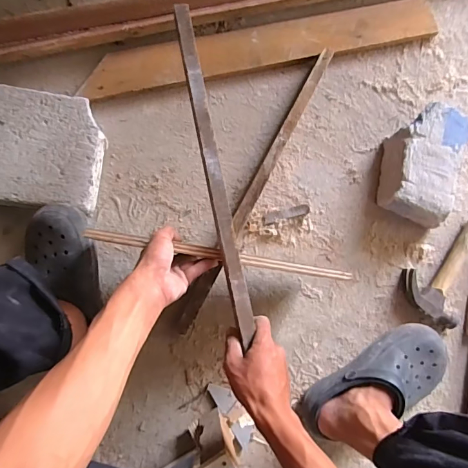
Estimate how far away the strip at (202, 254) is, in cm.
56.1
